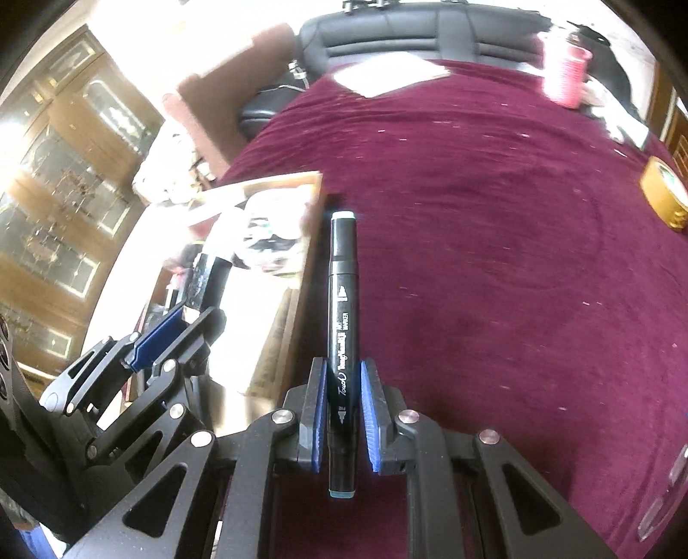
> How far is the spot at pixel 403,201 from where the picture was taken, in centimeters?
roughly 26.4 centimeters
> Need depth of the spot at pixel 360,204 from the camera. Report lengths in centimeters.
roughly 27.9 centimeters
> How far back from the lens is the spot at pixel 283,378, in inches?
roughly 7.8 inches
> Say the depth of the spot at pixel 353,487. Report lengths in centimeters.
roughly 10.1 centimeters
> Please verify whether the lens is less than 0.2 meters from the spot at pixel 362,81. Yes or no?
no
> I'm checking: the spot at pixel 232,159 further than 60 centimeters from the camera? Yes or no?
yes
